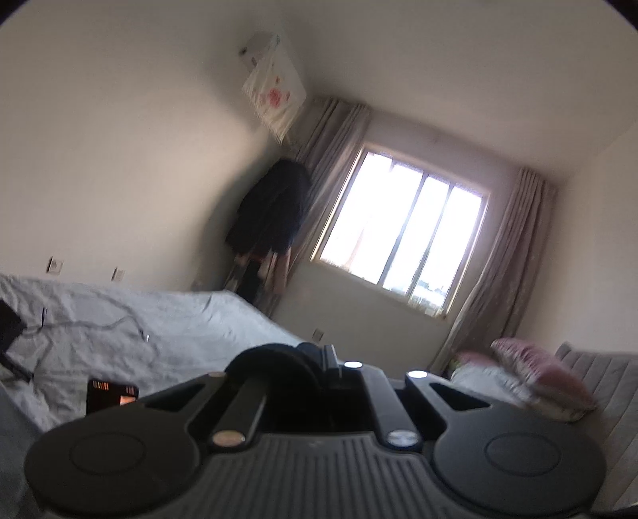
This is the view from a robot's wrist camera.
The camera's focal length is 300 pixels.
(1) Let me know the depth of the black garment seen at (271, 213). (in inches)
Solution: 95.2 in
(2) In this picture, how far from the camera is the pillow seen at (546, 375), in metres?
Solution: 0.842 m
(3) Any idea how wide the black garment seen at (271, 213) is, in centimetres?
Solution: 54.1 cm
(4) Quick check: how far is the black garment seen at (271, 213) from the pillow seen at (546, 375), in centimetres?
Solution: 220.9 cm
